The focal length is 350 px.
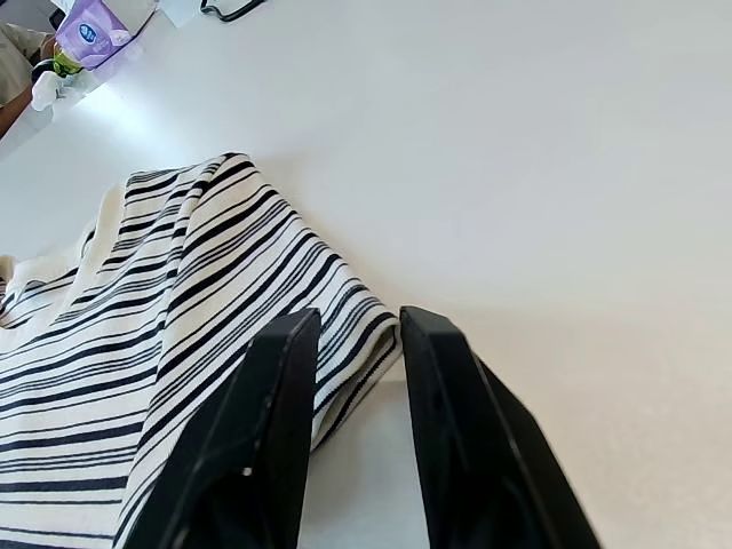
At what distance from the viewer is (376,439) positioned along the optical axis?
9.0 cm

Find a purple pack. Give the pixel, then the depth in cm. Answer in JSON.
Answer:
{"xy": [97, 24], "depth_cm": 47.2}

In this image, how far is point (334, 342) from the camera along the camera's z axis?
10.6 centimetres

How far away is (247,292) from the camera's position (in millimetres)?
138

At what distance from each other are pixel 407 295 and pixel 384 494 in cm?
5.4

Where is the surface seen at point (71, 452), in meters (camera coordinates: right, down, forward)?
(-0.115, 0.061, 0.135)

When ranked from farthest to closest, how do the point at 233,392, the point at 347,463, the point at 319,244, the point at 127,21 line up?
1. the point at 127,21
2. the point at 319,244
3. the point at 347,463
4. the point at 233,392

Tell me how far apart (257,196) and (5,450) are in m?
0.163

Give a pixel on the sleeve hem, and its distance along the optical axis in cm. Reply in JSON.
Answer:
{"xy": [343, 343], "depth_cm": 10.3}

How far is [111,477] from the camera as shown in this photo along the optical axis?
12.1cm

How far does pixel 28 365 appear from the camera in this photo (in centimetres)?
17.6

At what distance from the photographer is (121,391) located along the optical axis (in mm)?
139

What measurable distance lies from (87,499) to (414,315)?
0.132 metres

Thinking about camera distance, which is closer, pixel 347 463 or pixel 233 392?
pixel 233 392

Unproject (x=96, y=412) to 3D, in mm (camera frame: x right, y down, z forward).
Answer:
(-107, 47, 139)

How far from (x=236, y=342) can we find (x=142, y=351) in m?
0.045

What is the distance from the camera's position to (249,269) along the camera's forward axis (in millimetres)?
142

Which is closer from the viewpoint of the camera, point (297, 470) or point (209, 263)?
point (297, 470)

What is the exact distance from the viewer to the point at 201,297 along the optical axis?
0.141m
